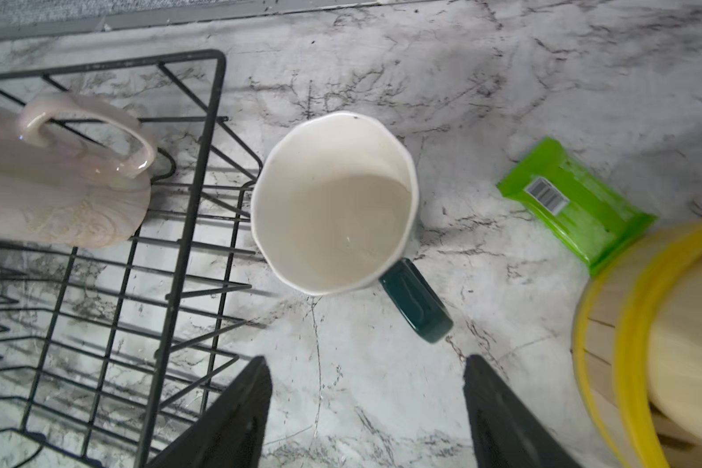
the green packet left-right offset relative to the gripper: 14.3 cm right
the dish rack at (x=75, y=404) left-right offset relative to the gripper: 28.5 cm left
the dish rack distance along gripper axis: 11.3 cm
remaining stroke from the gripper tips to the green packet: 11.0 cm
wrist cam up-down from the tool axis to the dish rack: 20.1 cm down
